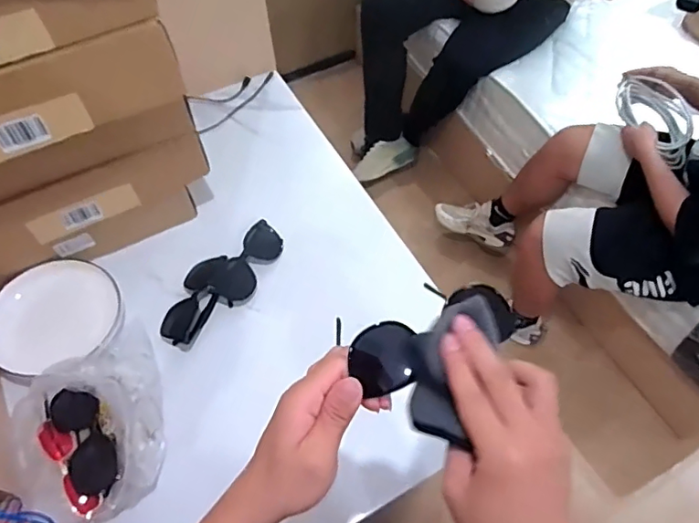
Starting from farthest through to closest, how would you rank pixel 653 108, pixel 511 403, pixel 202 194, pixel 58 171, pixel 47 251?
pixel 653 108 → pixel 202 194 → pixel 47 251 → pixel 58 171 → pixel 511 403

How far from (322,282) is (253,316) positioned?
112 mm

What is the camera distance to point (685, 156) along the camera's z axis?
4.087 feet

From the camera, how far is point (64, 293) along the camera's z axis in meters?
0.79

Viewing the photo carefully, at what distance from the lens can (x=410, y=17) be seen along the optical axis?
1859mm

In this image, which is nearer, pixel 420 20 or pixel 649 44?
pixel 649 44

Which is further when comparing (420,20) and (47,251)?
(420,20)

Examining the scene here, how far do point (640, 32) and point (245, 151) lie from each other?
4.648ft

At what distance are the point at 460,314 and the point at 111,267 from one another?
612mm

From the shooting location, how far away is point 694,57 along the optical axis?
162.8 centimetres

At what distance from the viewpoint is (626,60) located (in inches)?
63.36

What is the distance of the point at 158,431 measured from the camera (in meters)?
0.69

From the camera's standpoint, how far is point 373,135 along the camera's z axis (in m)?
2.03

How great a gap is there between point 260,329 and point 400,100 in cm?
141.1

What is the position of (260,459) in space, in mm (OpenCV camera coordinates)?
(-62, 140, 377)

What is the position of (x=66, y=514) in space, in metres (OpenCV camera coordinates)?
(-0.333, 0.299, 0.640)

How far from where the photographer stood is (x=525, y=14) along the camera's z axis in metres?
1.64

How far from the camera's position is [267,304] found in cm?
78.9

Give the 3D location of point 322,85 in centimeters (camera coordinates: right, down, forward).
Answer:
(-10.9, -72.3, 223.2)

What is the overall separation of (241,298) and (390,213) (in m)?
1.39

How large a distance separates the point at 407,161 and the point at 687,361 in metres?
1.15

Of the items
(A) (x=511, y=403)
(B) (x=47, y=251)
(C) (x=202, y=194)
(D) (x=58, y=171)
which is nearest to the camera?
(A) (x=511, y=403)
